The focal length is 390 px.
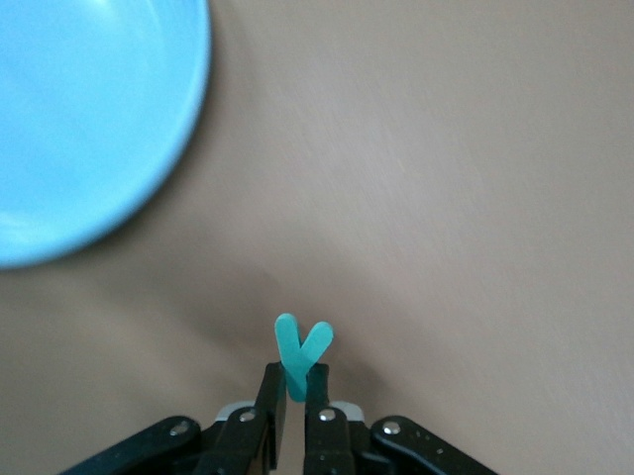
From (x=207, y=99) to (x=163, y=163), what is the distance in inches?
1.69

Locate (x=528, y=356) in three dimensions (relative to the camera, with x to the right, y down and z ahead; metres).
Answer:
(0.102, 0.056, 0.186)

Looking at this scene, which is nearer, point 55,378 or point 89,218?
point 89,218

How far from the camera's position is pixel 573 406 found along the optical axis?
0.186 metres

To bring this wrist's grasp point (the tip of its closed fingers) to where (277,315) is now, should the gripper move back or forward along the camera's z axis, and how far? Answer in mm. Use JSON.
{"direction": "forward", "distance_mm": 25}

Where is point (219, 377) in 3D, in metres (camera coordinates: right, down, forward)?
(-0.050, 0.068, 0.191)

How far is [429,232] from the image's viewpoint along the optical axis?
0.187m

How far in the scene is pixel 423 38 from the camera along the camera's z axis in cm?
18.5

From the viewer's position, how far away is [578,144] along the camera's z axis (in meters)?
0.184

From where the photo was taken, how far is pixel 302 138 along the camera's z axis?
187 mm

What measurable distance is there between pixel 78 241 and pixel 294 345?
0.345ft

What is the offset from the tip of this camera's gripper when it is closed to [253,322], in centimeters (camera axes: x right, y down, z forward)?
(-2.3, -2.3, 2.5)

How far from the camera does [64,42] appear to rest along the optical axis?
0.607 ft

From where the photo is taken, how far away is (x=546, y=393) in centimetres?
18.6

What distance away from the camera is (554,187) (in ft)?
0.605

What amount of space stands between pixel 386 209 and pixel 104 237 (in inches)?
5.53

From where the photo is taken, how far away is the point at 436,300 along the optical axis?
0.614ft

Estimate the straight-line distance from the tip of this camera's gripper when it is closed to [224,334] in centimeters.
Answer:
4.8

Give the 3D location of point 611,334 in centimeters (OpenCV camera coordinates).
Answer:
(14.2, 4.5, 18.5)

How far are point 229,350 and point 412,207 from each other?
0.376 feet

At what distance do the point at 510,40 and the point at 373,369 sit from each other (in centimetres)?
17.4

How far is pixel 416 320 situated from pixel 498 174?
0.081 meters

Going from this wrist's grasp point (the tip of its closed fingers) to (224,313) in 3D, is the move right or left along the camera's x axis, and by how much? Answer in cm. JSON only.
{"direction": "left", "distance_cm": 3.7}
